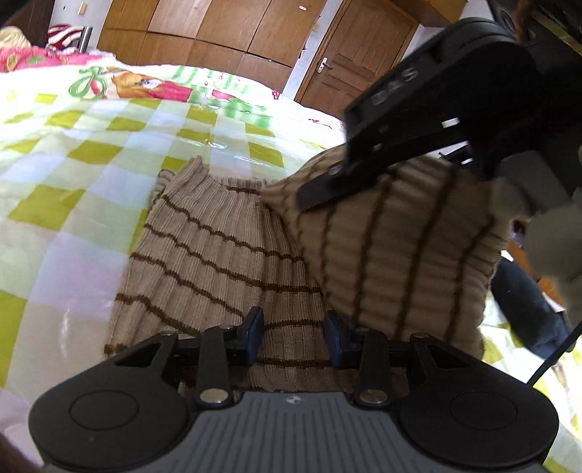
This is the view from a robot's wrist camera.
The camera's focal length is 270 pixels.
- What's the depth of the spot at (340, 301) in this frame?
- around 5.7 in
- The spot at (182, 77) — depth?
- around 26.8 in
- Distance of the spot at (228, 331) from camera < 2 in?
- nope
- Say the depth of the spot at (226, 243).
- around 7.0 in
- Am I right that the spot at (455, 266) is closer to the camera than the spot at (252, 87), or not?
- yep
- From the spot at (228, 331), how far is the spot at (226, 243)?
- around 3.5 in
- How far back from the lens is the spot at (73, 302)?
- around 4.4 in
